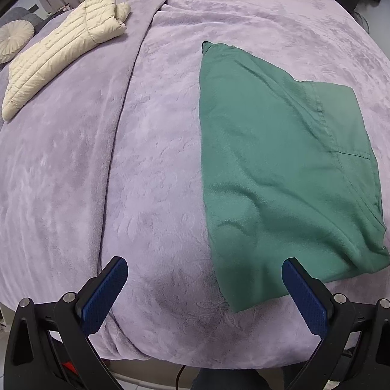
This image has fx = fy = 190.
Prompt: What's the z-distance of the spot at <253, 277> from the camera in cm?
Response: 17.1 cm

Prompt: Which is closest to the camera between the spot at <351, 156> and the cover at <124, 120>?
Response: the spot at <351, 156>

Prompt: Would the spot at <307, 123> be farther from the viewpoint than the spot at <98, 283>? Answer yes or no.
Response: yes

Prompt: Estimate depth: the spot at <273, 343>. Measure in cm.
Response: 18.5 cm

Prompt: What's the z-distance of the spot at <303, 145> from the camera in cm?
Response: 19.4 cm

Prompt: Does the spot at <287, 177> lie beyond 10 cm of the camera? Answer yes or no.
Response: yes

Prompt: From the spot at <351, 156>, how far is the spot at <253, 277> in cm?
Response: 20.8 cm

